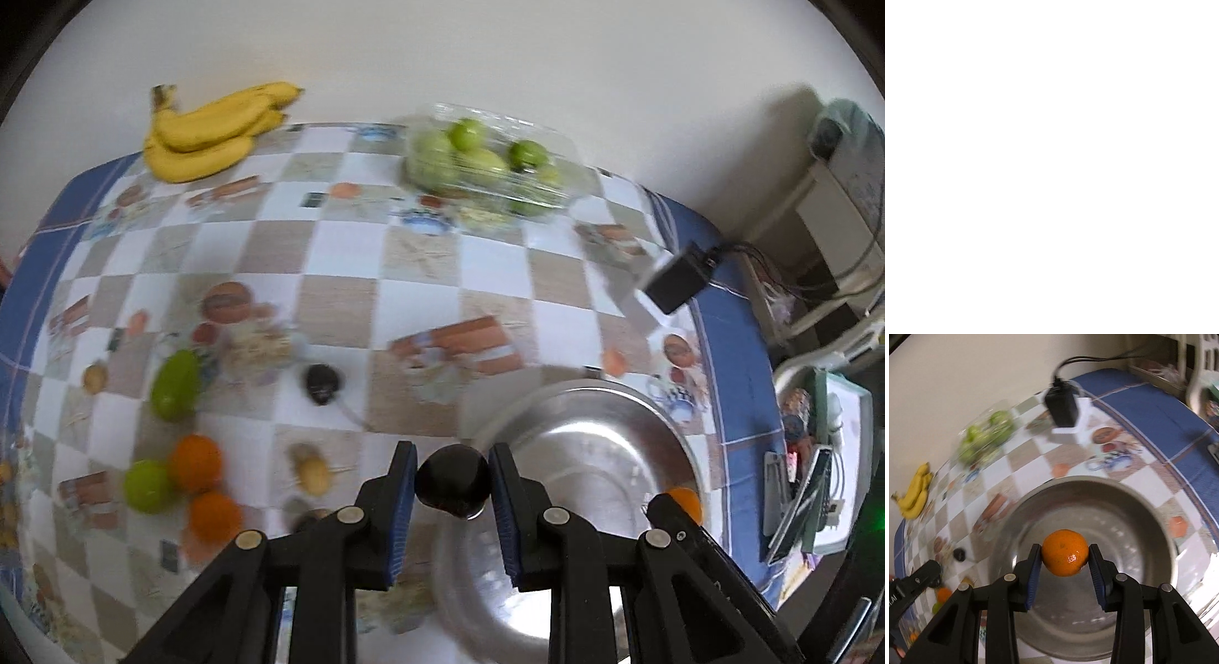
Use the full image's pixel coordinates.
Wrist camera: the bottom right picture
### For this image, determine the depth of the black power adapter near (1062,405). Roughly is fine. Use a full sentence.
From the viewpoint of this photo, the black power adapter near (1062,405) is 0.20 metres away.

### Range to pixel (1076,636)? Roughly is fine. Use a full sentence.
The scene depth at pixel (1076,636) is 0.14 metres.

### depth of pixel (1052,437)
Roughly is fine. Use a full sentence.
Looking through the camera, pixel (1052,437) is about 0.29 metres away.

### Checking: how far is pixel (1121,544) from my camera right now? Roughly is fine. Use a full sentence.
The distance from the camera to pixel (1121,544) is 0.18 metres.

